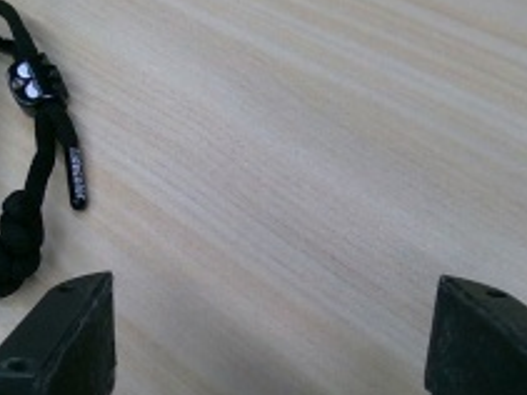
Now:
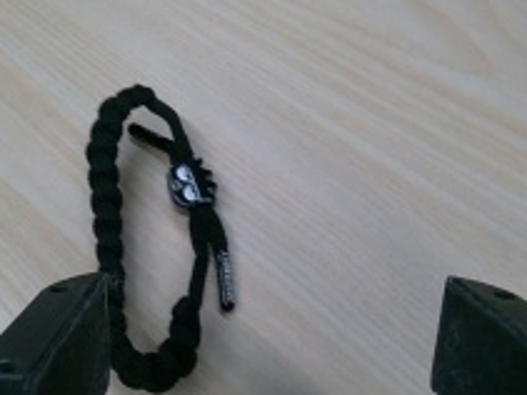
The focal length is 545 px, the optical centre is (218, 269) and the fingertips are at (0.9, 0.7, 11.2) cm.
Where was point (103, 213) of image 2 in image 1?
out of view
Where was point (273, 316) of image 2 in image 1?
[131, 212]
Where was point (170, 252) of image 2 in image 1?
[9, 149]
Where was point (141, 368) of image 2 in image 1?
out of view
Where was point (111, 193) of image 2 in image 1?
out of view
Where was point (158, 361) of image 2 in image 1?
out of view
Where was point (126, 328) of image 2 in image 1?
out of view
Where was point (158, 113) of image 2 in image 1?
out of view
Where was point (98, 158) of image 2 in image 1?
out of view
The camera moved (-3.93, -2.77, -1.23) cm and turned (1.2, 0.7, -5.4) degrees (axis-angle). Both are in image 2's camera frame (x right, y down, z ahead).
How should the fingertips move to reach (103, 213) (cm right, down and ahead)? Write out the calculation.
In image 1: out of view, so can't triangulate
Depth ≈ 15.5 cm
Right of the camera = (x - centre x) × depth / focal length = (103 - 218) × 15.5 / 545 = -3.3 cm
Down from the camera = (y - centre y) × depth / focal length = (213 - 269) × 15.5 / 545 = -1.6 cm
From the fingertips = (right, down, depth) - fingertips = (-3.3, -1.6, 15.5) - (0.9, 0.7, 11.2) = (-4.2, -2.3, 4.3) cm
Would closing now pinch that exact spot? no
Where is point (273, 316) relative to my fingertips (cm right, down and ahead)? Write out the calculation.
In image 1: (131, 212)
Lens distortion: small
With the camera's turn undone = (131, 212) rotated by (-1.2, -0.7, 5.4) degrees = (130, 215)
Disparity in x = 130 - 273 = -143 px
Pixels from centre = 130 - 218 = -88 px
Depth = (focal length × move right - pixels from centre × move ahead) / disparity = (545 × (-3.93) - (-88) × (-1.23)) / (-143) = (-2141.85 - 108.24) / (-143) = -2250.09 / (-143) = 15.7 cm
Right of the camera = (x - centre x) × depth / focal length = (273 - 218) × 15.7 / 545 = 1.6 cm
Down from the camera = (y - centre y) × depth / focal length = (316 - 269) × 15.7 / 545 = 1.4 cm
From the fingertips = (right, down, depth) - fingertips = (1.6, 1.4, 15.7) - (0.9, 0.7, 11.2) = (0.7, 0.7, 4.5) cm
Would closing now pinch that exact spot? no
